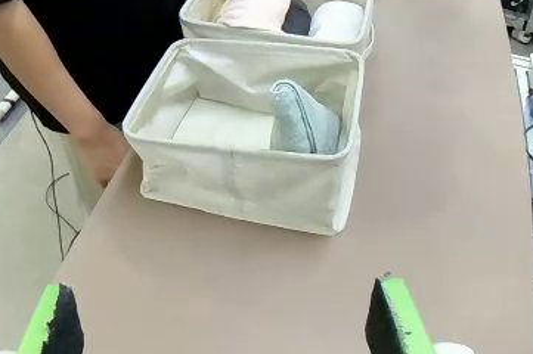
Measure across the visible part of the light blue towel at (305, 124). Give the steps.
Physical size ≈ 7.0 cm
Edges: (305, 152), (306, 90)
Size in pixels = √((306 - 305)² + (152 - 90)²) = 62 px
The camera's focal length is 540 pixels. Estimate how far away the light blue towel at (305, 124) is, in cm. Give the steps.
Depth = focal length · physical size / size in pixels = 540 · 7.0 / 62 = 61.0 cm
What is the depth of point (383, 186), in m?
0.713
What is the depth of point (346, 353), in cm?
55.3
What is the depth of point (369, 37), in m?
0.815
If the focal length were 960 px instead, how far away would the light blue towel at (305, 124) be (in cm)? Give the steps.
Depth = focal length · physical size / size in pixels = 960 · 7.0 / 62 = 108.4 cm
